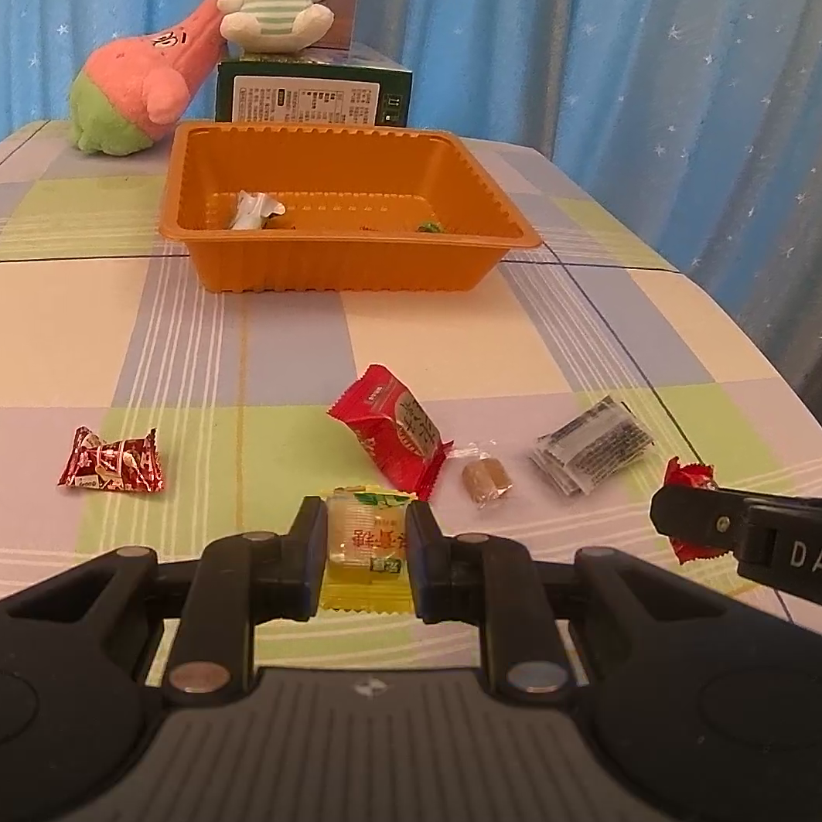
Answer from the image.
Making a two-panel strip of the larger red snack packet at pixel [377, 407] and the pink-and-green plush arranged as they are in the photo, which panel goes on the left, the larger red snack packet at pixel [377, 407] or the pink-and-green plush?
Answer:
the pink-and-green plush
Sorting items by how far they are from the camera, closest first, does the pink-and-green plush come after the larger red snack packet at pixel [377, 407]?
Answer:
yes
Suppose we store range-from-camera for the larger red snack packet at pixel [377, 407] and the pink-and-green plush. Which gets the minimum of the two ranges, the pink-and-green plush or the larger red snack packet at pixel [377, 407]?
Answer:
the larger red snack packet
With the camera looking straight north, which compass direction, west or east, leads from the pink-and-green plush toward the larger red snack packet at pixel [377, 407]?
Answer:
east
